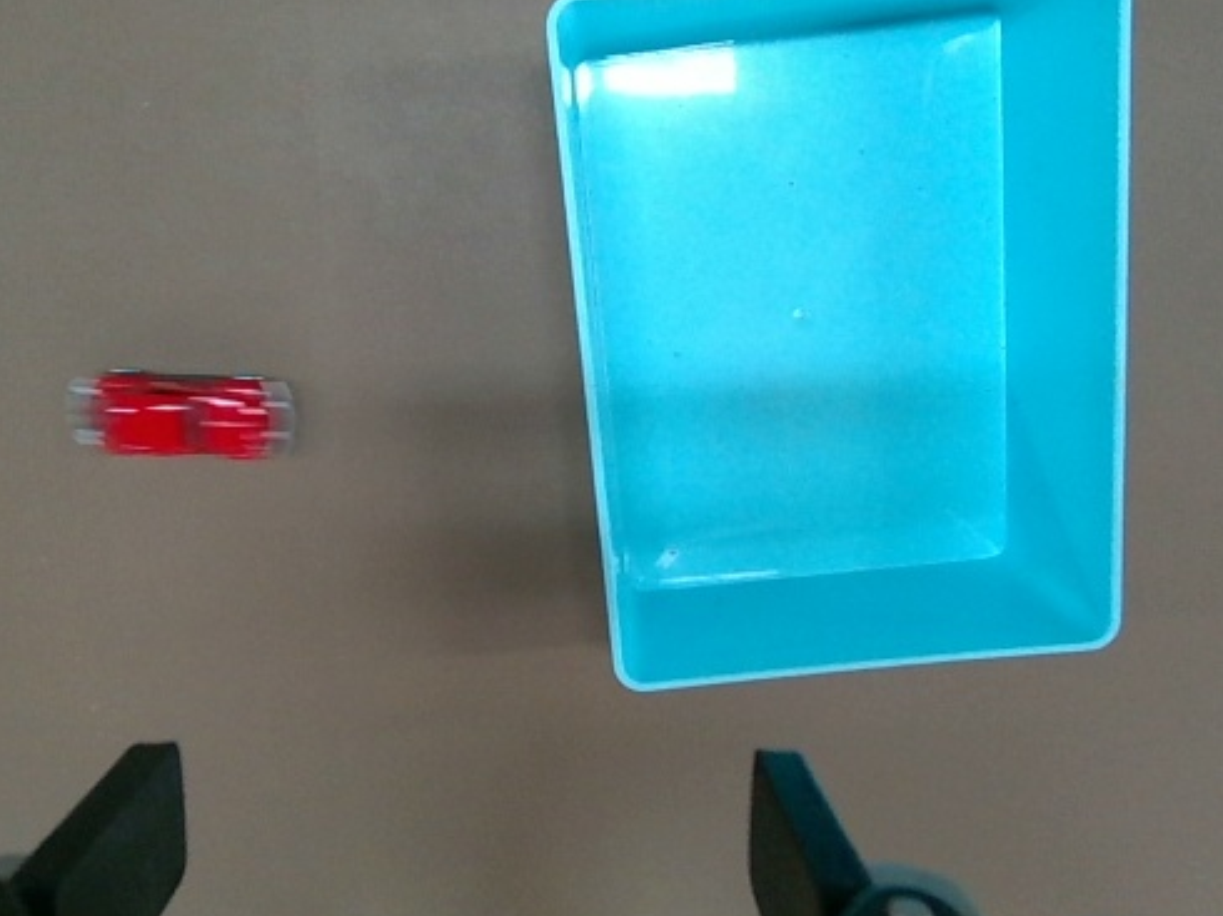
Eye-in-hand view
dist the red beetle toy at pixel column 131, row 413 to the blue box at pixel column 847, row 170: 0.408 metres
